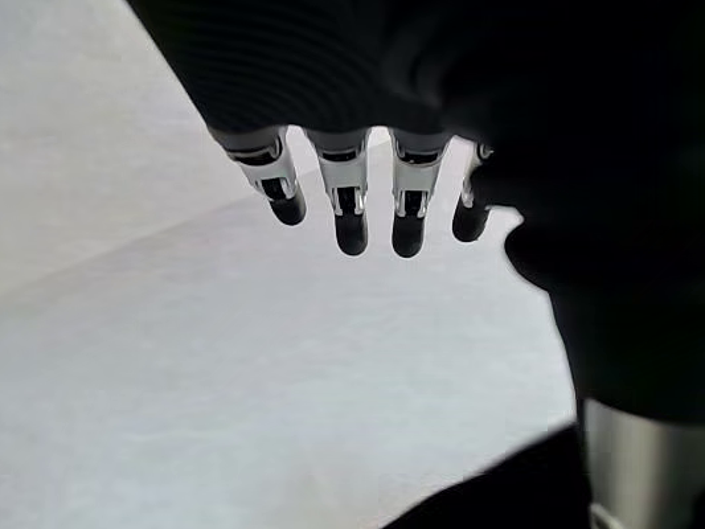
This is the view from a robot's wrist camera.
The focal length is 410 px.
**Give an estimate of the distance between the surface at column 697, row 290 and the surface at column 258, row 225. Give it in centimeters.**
The distance is about 76.2 cm.

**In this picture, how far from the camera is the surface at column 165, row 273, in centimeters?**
About 70.7 cm from the camera.

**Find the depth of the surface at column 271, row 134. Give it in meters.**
About 0.121 m from the camera.

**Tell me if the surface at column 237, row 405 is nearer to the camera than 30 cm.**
No

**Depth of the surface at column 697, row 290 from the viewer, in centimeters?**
Around 4.8 cm.

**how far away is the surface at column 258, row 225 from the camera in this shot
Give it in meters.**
The depth is 0.777 m.

